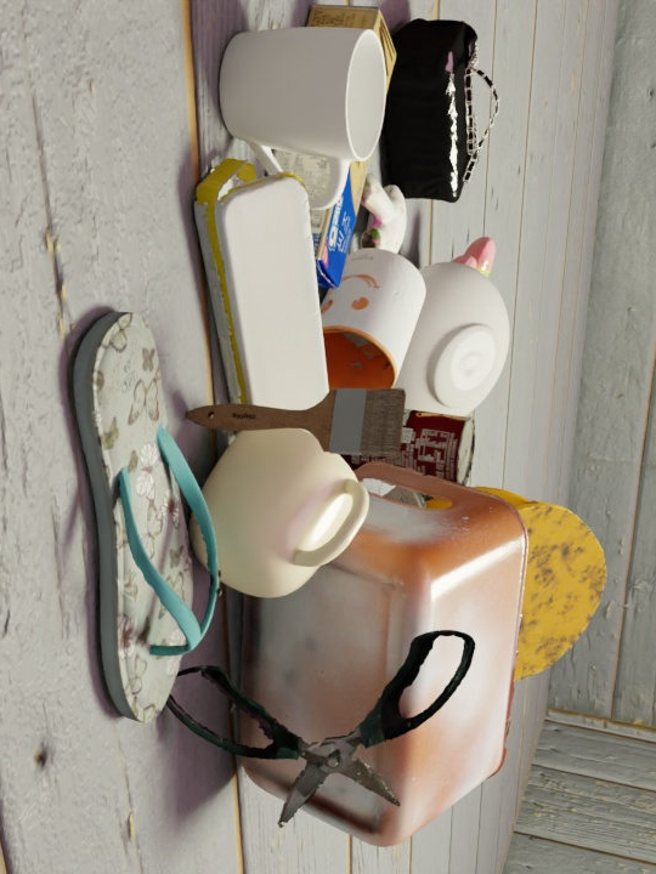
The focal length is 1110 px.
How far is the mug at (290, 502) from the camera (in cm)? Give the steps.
Edges: (203, 497), (368, 497)
Real size ≈ 11.2 cm
Size in the image = 368 - 203 = 165 px
Distance from the camera = focal length × real size / size in the image = 1110 × 11.2 / 165 = 75.3 cm
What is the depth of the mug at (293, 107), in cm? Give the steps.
Edges: (312, 27), (312, 209)
Real size ≈ 11.9 cm
Size in the image = 209 - 27 = 182 px
Distance from the camera = focal length × real size / size in the image = 1110 × 11.9 / 182 = 72.6 cm
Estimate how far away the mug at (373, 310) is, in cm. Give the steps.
Edges: (389, 251), (341, 388)
Real size ≈ 12.3 cm
Size in the image = √((389 - 341)² + (388 - 251)²) = 145 px
Distance from the camera = focal length × real size / size in the image = 1110 × 12.3 / 145 = 94.2 cm
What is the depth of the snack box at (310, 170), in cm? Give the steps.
Edges: (375, 7), (319, 287)
Real size ≈ 21.0 cm
Size in the image = √((375 - 319)² + (287 - 7)²) = 286 px
Distance from the camera = focal length × real size / size in the image = 1110 × 21.0 / 286 = 81.5 cm
